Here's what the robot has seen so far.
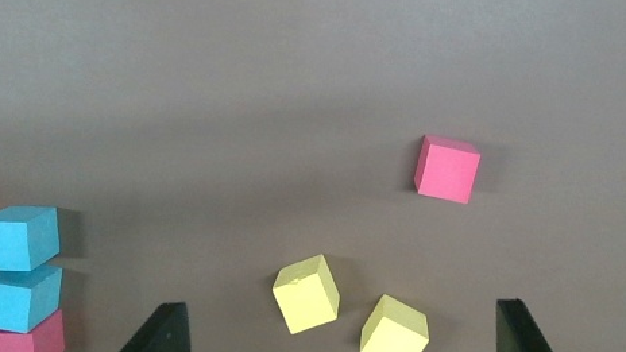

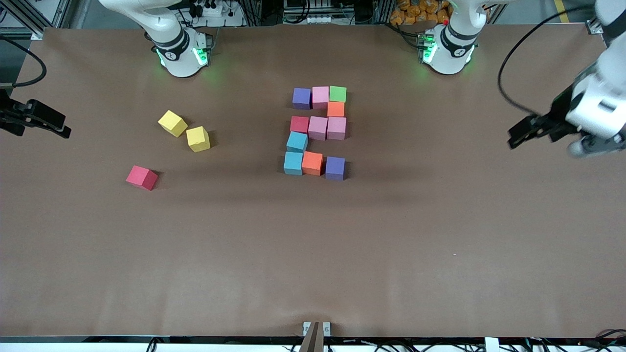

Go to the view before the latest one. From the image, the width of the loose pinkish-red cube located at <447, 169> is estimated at 68 millimetres.
